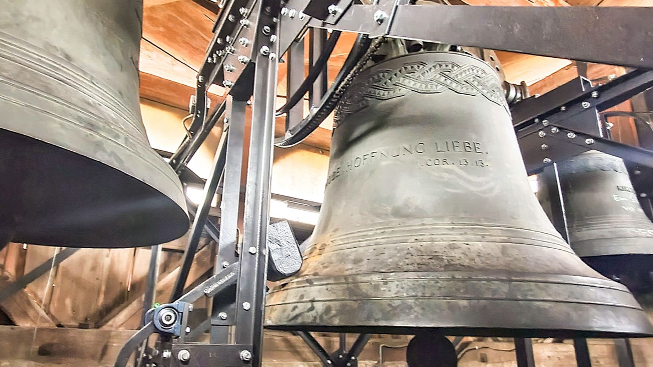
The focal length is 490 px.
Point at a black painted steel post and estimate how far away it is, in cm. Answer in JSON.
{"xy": [254, 248], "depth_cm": 134.2}
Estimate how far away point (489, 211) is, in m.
1.269
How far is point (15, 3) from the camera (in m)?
1.135
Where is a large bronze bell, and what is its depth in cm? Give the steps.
Location: (439, 219)
Edges: (337, 126), (609, 336)
Apparent size = √((609 - 337)² + (336 - 126)²) = 344 px
Actual size ≈ 87.8 cm
Distance from the camera = focal length × actual size / apparent size = 490 × 87.8 / 344 = 125.1 cm
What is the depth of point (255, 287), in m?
1.321
